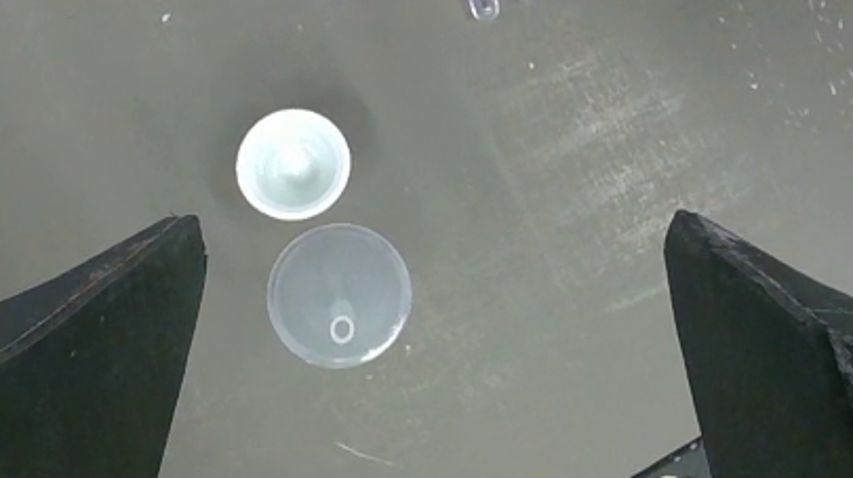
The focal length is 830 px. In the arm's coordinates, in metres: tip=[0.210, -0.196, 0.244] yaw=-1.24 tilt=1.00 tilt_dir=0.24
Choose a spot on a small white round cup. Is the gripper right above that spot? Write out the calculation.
Small white round cup: pixel (295, 150)
Spot straight below the gripper: (369, 234)
Offset right in the picture ≈ -0.032 m
Offset up in the picture ≈ 0.035 m
Picture right, in the arm's axes = (cos(yaw), sin(yaw)) = (cos(-1.24), sin(-1.24)) = (0.325, -0.946)
Picture up, in the arm's axes = (-sin(yaw), cos(yaw)) = (0.946, 0.325)
Move = offset right × picture right + offset up × picture up = -0.032 × (0.325, -0.946) + 0.035 × (0.946, 0.325) = (0.023, 0.042) m
New position = tip + move = (0.210, -0.196) + (0.023, 0.042) = (0.233, -0.154) m
Length of the move = √(0.023² + 0.042²) = 0.048 m
Lined up (within 0.02 m)? 0.048 ≥ 0.02, so no
